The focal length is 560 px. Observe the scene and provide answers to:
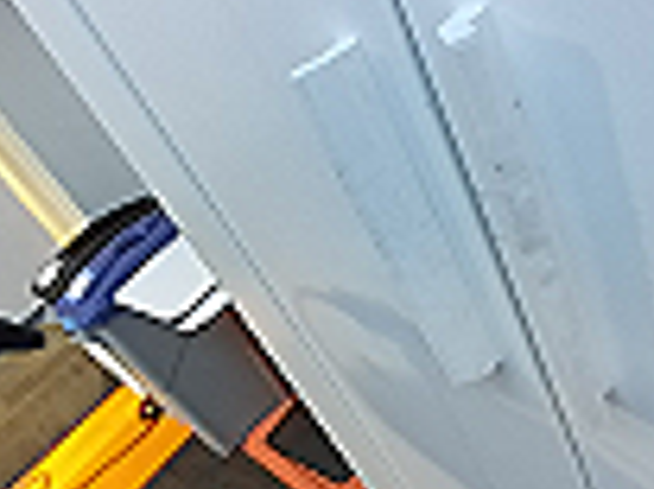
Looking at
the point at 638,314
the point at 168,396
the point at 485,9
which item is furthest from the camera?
the point at 168,396

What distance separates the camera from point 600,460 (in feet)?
1.024

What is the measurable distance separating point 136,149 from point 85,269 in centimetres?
112.0

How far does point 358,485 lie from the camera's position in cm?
130.7

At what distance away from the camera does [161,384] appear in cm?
144.6

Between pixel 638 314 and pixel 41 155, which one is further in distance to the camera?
pixel 41 155

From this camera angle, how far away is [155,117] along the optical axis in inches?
17.54

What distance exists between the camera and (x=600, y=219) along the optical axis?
21.4 centimetres

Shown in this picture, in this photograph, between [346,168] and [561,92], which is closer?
[561,92]

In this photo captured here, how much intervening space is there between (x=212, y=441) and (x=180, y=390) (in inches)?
7.86

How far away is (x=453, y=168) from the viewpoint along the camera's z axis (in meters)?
0.250

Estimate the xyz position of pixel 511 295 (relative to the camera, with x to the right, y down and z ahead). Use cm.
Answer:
(9.5, 2.6, 28.0)

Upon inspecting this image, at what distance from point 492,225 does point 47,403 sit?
2.476 m

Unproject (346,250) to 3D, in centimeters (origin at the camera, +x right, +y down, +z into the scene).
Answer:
(1.3, 0.4, 36.2)

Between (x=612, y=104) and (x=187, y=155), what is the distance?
1.120 ft

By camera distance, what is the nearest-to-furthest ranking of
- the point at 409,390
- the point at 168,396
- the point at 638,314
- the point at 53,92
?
the point at 638,314
the point at 409,390
the point at 168,396
the point at 53,92

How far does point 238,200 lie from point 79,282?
1.203m

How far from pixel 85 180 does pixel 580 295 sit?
69.12 inches

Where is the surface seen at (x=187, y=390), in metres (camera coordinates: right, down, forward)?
(-0.369, 0.388, 1.481)

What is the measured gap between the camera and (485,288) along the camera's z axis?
28.5 cm

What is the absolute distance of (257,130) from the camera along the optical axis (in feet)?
1.151

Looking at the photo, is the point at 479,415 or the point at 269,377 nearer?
the point at 479,415

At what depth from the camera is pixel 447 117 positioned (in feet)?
0.778
